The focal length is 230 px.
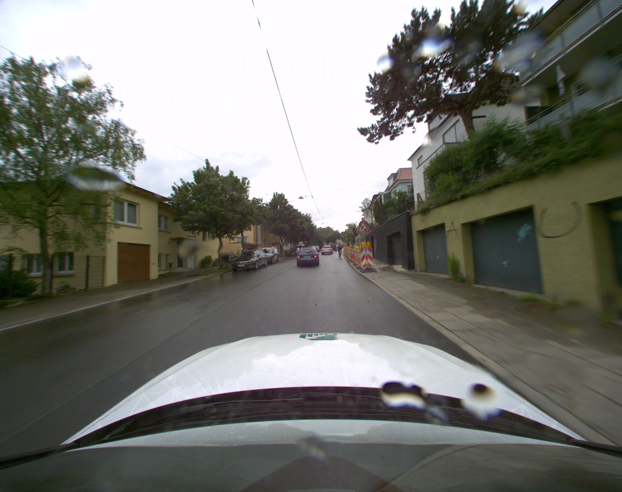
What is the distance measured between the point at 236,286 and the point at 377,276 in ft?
19.9

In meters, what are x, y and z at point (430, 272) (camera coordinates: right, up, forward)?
(5.44, -1.31, 11.04)

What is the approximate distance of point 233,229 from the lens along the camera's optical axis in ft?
66.5

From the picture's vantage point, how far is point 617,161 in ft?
12.7

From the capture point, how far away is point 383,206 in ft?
109

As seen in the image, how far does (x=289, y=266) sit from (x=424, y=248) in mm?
9538

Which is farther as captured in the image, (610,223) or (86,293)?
(86,293)

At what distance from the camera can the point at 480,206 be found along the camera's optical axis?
23.7ft

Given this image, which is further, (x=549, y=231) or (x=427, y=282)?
(x=427, y=282)

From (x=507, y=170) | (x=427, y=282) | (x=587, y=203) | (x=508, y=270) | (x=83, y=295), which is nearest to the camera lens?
(x=587, y=203)

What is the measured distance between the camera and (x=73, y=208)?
10558mm

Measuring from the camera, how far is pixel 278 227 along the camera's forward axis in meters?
37.0

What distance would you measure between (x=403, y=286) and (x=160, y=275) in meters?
16.9

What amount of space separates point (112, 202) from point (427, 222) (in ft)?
54.6

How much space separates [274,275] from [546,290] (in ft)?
33.5

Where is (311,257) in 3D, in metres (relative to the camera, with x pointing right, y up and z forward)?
(-0.30, -0.92, 17.07)

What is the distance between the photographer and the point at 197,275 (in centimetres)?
1541

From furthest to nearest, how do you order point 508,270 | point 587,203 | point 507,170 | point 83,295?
point 83,295, point 508,270, point 507,170, point 587,203

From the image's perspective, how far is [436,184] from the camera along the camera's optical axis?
31.0ft

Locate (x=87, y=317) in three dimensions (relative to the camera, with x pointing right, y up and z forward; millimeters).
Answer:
(-12193, -3836, 12469)

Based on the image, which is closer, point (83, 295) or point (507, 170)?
point (507, 170)

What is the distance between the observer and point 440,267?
10.4m

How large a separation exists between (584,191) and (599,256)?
4.00 ft
